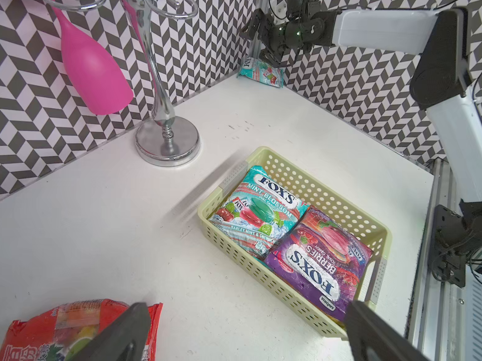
Question: Horizontally speaking, would a leftward step take the gripper toward the purple candy bag at (321, 257)?
Answer: Nope.

Question: Should the pale green basket at (309, 189) be moved right in order to line up with the stationary gripper?
Answer: Nope.

Question: gripper too close to the red candy bag at (51, 337). which way should it move sideways, left or right?
Answer: Right.

Question: Would carrying the red candy bag at (51, 337) to the pale green basket at (309, 189) move it farther from the camera or closer to the camera?
Answer: Farther.

Question: To drag the pale green basket at (309, 189) across to the red candy bag at (51, 337), does it go up or down in the image?
Answer: Down.

Question: Assuming the purple candy bag at (321, 257) stays put, should the pale green basket at (309, 189) be carried down or up in the picture to reach it?
Answer: Down.

